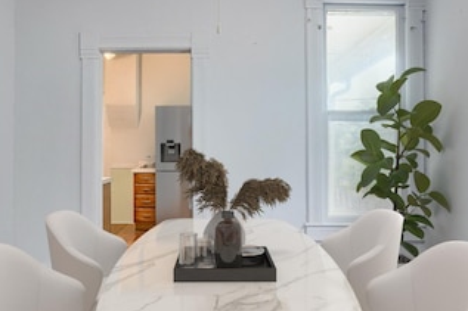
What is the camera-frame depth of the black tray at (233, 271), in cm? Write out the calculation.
Opposite edges: (174, 264), (274, 264)
Physical size across the view ≈ 34.4 cm
Size in pixels = 274 − 174 = 100 px
Focal length ≈ 480 px
Distance = focal length × physical size / size in pixels = 480 × 34.4 / 100 = 165.1 cm
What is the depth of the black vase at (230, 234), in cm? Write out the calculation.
Opposite edges: (228, 209), (228, 265)
Physical size across the view ≈ 19.5 cm
Size in pixels = 265 − 209 = 56 px
Distance = focal length × physical size / size in pixels = 480 × 19.5 / 56 = 167.1 cm
